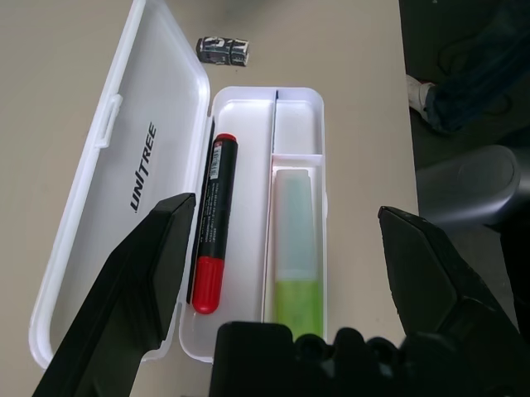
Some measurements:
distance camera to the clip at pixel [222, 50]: 28.5 centimetres
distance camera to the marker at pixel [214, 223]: 21.7 centimetres
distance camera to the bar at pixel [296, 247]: 21.7 centimetres
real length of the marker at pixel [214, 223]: 12.6 centimetres
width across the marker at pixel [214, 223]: 1.9 centimetres
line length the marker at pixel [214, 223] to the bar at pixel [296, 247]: 5.6 centimetres
